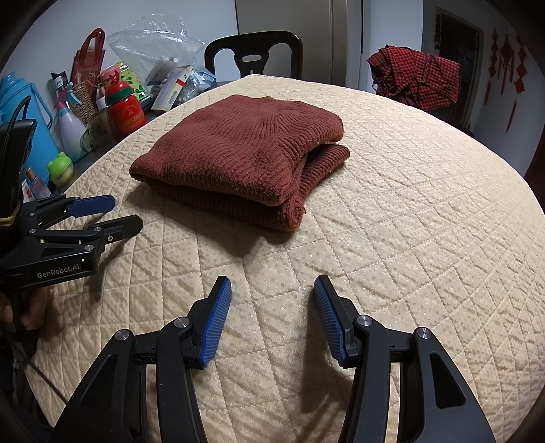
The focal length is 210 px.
How far away from the viewer does pixel (277, 231) sit in inches?
5.9 inches.
Give the depth of pixel (423, 176) relative to the camera. Measure in inches.
7.3 inches.
In three-dimensional space, how far apart are pixel (218, 153) and pixel (423, 176) in inches?
8.4 inches.
Tell me: pixel (360, 344) or pixel (287, 271), which is nearer the camera?
Pixel (360, 344).
